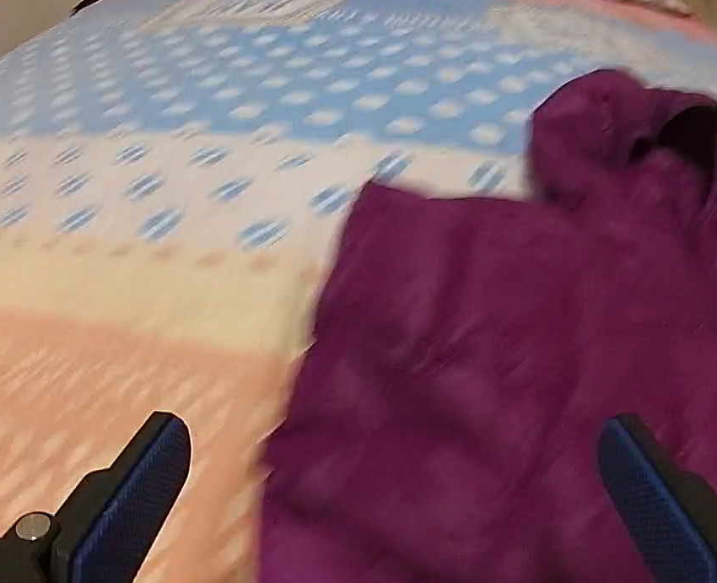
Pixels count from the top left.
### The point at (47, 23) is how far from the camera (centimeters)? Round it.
163

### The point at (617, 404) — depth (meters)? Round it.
0.19

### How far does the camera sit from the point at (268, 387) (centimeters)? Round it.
23

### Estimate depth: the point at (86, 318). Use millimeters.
251

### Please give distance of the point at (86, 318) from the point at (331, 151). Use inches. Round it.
8

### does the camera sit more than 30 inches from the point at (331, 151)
nope

